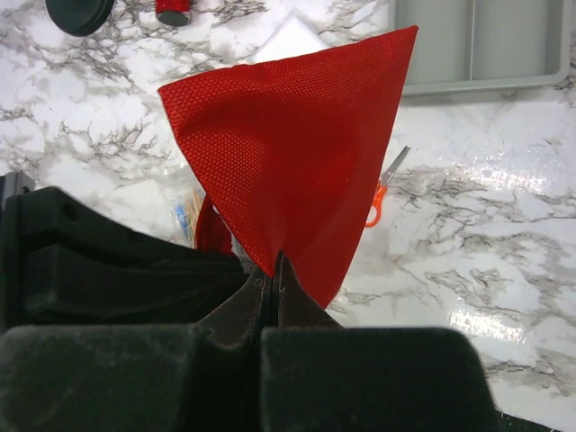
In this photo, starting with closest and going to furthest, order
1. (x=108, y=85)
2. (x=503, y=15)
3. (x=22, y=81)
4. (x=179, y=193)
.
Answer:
(x=503, y=15), (x=179, y=193), (x=108, y=85), (x=22, y=81)

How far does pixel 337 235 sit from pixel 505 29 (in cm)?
29.4

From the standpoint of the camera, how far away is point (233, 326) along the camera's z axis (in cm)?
7.8

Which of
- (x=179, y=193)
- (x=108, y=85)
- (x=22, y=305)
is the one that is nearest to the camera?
(x=22, y=305)

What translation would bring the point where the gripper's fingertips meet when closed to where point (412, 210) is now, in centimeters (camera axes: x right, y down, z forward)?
(12.9, -2.7, 20.7)

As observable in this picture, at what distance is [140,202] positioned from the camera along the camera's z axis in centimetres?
46.7

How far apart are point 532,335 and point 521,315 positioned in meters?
0.020

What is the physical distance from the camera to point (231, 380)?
4.9 centimetres

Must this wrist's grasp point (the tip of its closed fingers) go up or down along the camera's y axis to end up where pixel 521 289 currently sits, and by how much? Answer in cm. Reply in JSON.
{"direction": "down", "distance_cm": 4.7}

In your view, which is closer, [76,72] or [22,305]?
[22,305]

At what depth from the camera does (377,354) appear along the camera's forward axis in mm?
32

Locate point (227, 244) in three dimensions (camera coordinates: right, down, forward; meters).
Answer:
(-0.036, 0.015, 0.202)

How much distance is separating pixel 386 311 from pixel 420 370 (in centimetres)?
35.7

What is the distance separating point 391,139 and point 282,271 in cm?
27.8

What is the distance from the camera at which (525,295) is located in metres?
0.325

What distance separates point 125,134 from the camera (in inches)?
18.64

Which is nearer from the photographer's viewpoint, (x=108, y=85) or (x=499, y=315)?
(x=499, y=315)

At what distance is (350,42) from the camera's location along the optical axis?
37.2 centimetres

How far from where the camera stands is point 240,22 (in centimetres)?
41.4

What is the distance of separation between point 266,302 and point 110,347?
0.065 meters

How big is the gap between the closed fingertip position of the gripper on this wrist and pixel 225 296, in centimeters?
5.3

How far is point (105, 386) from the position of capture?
0.031 meters

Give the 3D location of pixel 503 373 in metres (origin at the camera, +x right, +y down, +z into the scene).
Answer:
(0.203, 0.148, 0.332)

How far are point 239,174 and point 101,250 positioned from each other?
76 mm

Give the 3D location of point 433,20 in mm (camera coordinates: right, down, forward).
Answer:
(140, -194, 343)

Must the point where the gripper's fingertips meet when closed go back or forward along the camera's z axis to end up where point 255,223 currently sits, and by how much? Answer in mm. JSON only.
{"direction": "back", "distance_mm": 36}
